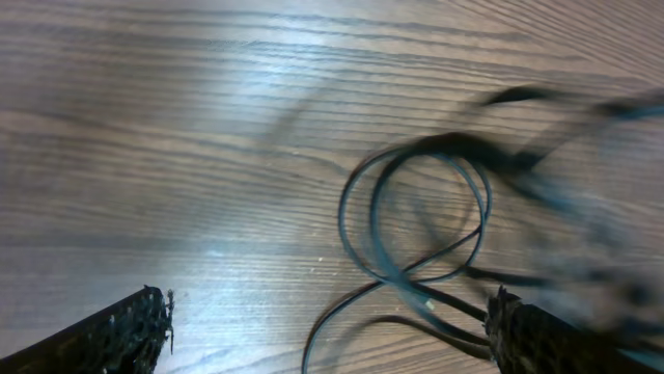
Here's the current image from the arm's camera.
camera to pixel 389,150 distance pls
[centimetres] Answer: Maybe 26.0 cm.
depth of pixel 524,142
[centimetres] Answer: I'd say 30.5 cm.
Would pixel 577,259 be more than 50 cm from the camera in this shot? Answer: No.
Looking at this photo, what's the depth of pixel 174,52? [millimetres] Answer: About 195 mm from the camera.
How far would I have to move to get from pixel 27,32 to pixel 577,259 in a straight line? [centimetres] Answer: Around 51.1 cm, point to point.
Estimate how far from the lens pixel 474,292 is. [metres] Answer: Around 0.339 m.
